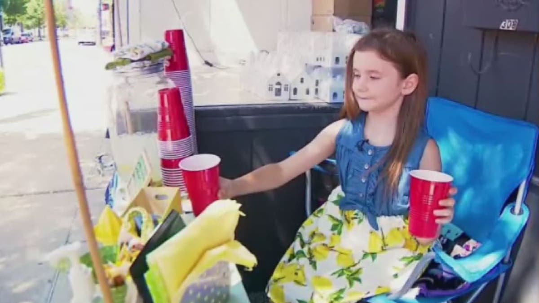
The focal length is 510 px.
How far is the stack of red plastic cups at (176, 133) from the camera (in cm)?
140.5
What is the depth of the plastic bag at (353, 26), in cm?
224.3
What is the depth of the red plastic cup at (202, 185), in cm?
117.2
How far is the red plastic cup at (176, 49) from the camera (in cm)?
166.4
